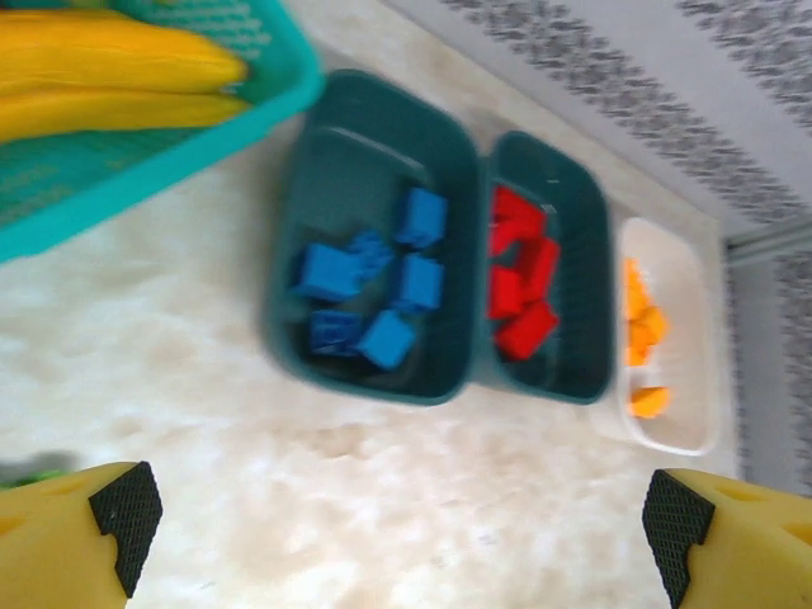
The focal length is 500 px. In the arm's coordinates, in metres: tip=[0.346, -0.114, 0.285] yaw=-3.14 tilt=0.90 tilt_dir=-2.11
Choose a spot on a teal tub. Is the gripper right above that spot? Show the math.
Teal tub: pixel (64, 183)
Spot straight below the gripper: (164, 461)
Offset right in the picture ≈ -0.083 m
Offset up in the picture ≈ 0.168 m
Picture right, in the arm's axes = (cos(yaw), sin(yaw)) = (cos(-3.14), sin(-3.14)) = (-1.000, -0.002)
Picture up, in the arm's axes = (-sin(yaw), cos(yaw)) = (0.002, -1.000)
Move = offset right × picture right + offset up × picture up = -0.083 × (-1.000, -0.002) + 0.168 × (0.002, -1.000) = (0.083, -0.168) m
Goal = tip + move = (0.346, -0.114) + (0.083, -0.168) = (0.429, -0.282) m
Distance to move = √(0.083² + (-0.168)²) = 0.187 m
Lined up (within 0.02 m)? 0.187 ≥ 0.02, so no
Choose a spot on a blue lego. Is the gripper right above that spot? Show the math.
Blue lego: pixel (421, 229)
Spot straight below the gripper: (164, 461)
Offset right in the picture ≈ 0.169 m
Offset up in the picture ≈ 0.189 m
Picture right, in the arm's axes = (cos(yaw), sin(yaw)) = (cos(-3.14), sin(-3.14)) = (-1.000, -0.002)
Picture up, in the arm's axes = (-sin(yaw), cos(yaw)) = (0.002, -1.000)
Move = offset right × picture right + offset up × picture up = 0.169 × (-1.000, -0.002) + 0.189 × (0.002, -1.000) = (-0.169, -0.189) m
Goal = tip + move = (0.346, -0.114) + (-0.169, -0.189) = (0.177, -0.303) m
Distance to move = √((-0.169)² + (-0.189)²) = 0.254 m
Lined up (within 0.02 m)? 0.254 ≥ 0.02, so no
